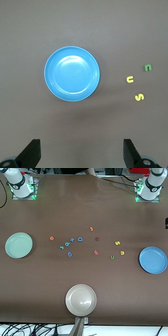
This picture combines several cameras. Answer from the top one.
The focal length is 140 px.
Tell me whether the jaws would still fall short of the empty blue plate at <72, 73> once pushed 50 centimetres along their axis. -> no
In the camera's picture, would you move the gripper up or down to point at the empty blue plate at <72, 73>? -> up
How much do the fingers need to go left or right to get in line with the empty blue plate at <72, 73>? No need to be exact. Write numbers in words. -> left by six centimetres
